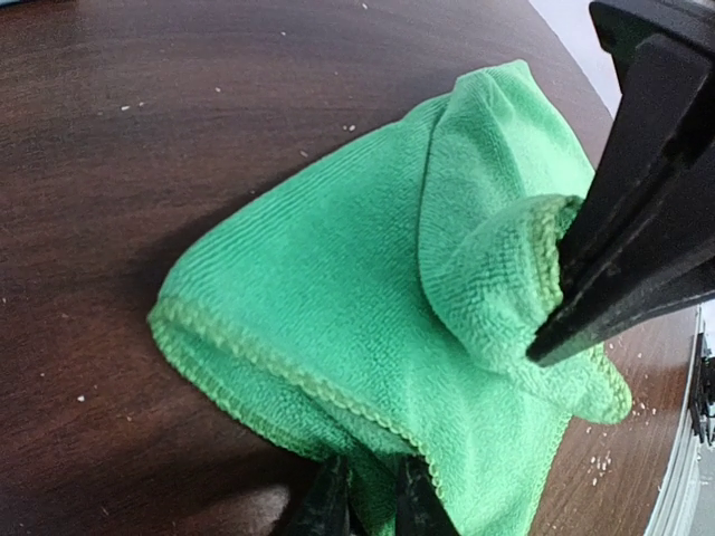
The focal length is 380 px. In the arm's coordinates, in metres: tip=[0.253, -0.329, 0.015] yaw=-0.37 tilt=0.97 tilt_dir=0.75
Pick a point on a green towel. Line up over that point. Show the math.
Green towel: at (359, 315)
Where the gripper would land: (370, 474)
Gap right in the image ≈ -0.007 m
Gap up in the image ≈ 0.045 m
Image right, in the arm's axes = (cos(yaw), sin(yaw)) = (cos(-0.37), sin(-0.37)) = (0.932, -0.362)
Image up, in the arm's axes = (-sin(yaw), cos(yaw)) = (0.362, 0.932)
Move = gap right · image right + gap up · image up = -0.007 · (0.932, -0.362) + 0.045 · (0.362, 0.932) = (0.010, 0.044) m
New position = tip + move = (0.253, -0.329) + (0.010, 0.044) = (0.263, -0.285) m
Length of the move = √(0.010² + 0.044²) = 0.045 m
Lined up to begin with (within 0.02 m)? 0.045 ≥ 0.02, so no
